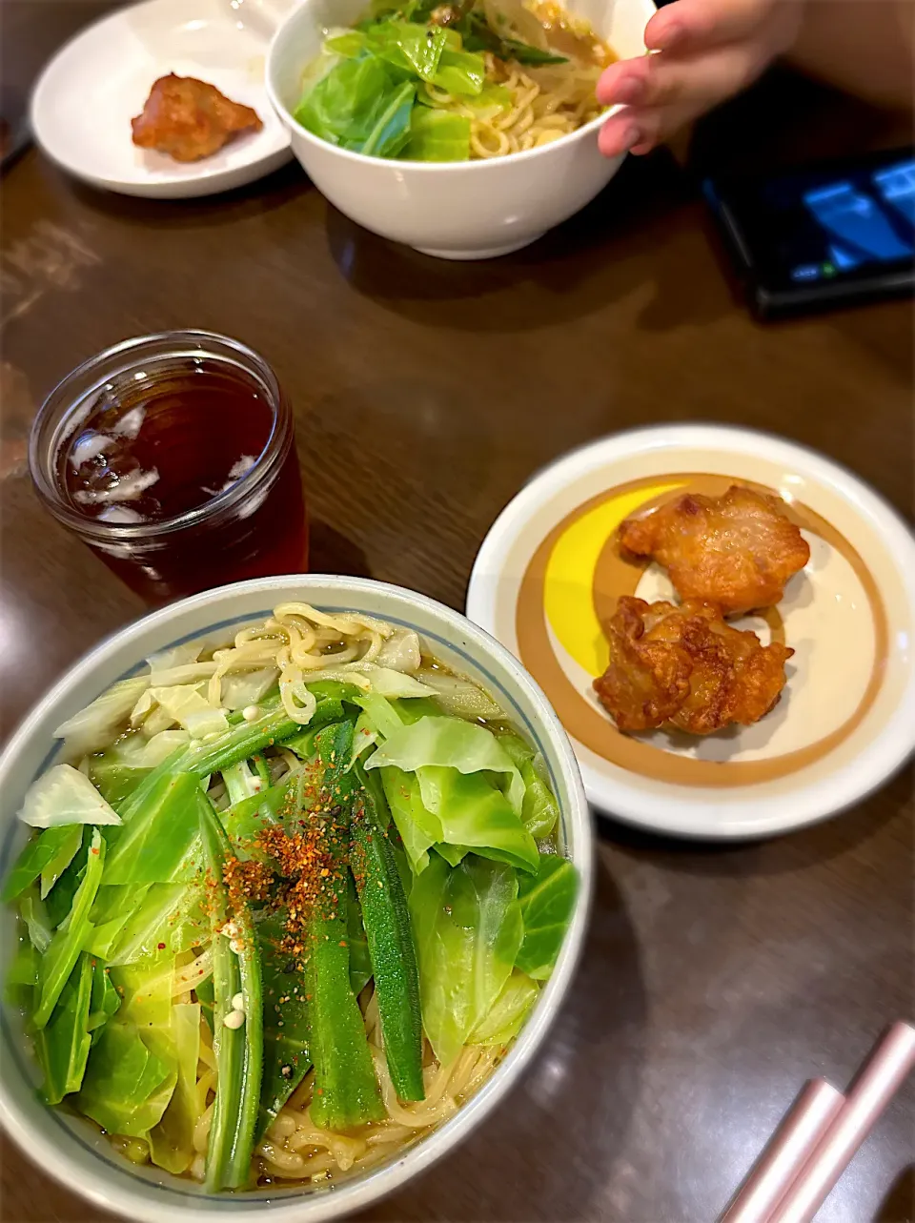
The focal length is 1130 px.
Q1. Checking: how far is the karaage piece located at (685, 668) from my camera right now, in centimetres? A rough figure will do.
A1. 40 centimetres

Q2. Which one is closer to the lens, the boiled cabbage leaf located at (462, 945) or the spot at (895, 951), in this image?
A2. The boiled cabbage leaf located at (462, 945)

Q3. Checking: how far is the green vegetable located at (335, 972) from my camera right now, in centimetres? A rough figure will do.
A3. 30 centimetres

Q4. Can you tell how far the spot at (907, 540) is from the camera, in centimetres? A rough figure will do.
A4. 44 centimetres

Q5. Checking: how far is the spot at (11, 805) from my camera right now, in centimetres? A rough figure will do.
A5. 31 centimetres

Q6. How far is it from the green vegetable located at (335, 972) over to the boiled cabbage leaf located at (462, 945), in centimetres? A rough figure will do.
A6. 4 centimetres

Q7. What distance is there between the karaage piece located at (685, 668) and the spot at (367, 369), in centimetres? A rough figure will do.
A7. 22 centimetres

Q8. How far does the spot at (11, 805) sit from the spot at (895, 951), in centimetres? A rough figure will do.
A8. 28 centimetres

